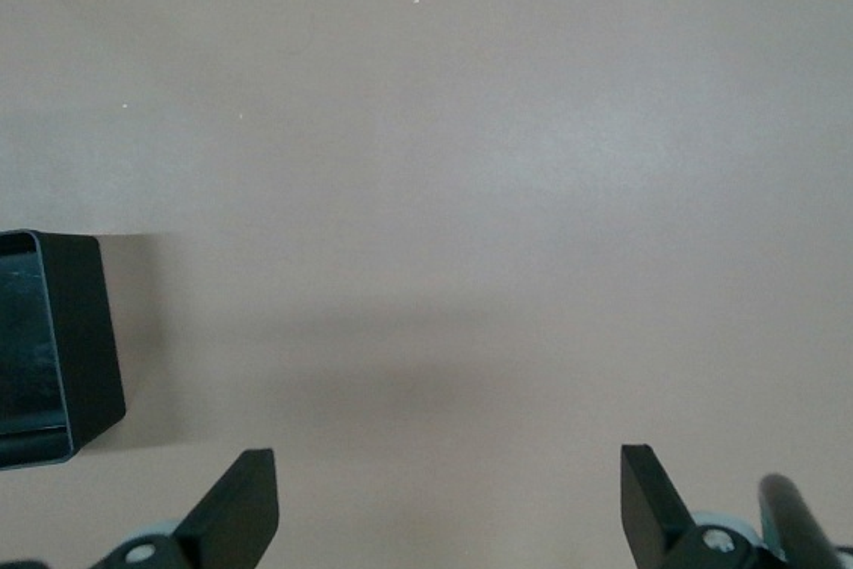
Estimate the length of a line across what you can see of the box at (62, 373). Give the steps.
Physical size: about 24.4 cm
Edge pixels: (62, 235), (62, 460)
Size in pixels = 460 - 235 = 225 px
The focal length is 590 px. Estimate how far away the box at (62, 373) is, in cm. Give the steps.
Distance from the camera = focal length * physical size / size in pixels = 590 * 24.4 / 225 = 64.0 cm
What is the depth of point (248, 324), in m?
0.692
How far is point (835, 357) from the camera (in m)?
0.669
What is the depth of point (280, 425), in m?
0.698
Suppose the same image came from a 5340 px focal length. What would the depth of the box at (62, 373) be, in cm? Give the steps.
Distance from the camera = focal length * physical size / size in pixels = 5340 * 24.4 / 225 = 579.1 cm
